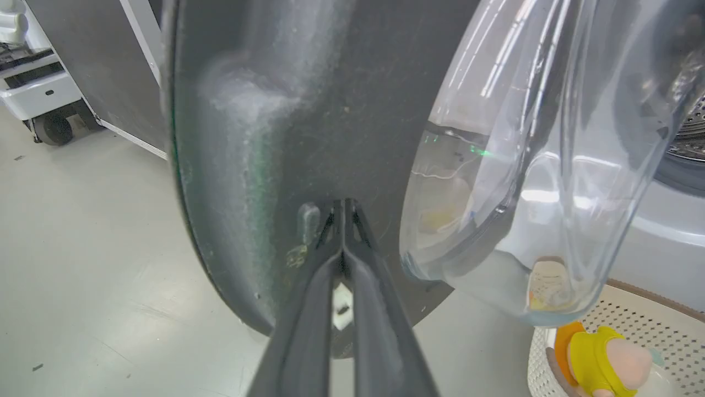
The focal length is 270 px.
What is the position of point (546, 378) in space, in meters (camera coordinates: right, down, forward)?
(0.303, 0.286, 0.389)

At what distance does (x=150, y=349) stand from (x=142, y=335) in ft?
0.141

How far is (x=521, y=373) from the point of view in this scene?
481 mm

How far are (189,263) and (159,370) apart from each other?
0.264 m

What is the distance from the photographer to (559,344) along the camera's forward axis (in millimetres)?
444

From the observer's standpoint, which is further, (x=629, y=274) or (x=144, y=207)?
(x=144, y=207)

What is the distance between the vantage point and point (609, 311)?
44.6 cm

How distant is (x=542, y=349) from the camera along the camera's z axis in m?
0.410

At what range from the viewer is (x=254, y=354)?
1.804ft

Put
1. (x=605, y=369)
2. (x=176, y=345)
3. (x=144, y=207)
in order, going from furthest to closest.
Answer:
(x=144, y=207), (x=176, y=345), (x=605, y=369)

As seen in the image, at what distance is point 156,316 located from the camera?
630 millimetres

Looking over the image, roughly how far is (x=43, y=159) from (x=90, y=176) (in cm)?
17.0

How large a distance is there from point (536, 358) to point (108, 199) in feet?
4.376

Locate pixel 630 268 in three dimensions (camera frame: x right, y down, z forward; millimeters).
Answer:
(501, 137, 445)

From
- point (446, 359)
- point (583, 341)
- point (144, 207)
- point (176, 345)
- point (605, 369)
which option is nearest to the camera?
point (605, 369)

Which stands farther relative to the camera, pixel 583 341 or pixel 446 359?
pixel 446 359

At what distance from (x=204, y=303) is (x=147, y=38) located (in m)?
0.577

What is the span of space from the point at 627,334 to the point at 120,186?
151.7cm

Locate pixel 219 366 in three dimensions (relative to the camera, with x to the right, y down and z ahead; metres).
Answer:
(-0.265, 0.364, 0.547)

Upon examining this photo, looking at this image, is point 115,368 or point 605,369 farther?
point 115,368

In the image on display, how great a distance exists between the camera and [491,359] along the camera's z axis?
1.658ft

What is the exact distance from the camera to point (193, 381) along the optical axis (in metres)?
0.528

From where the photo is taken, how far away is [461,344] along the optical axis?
53.4cm
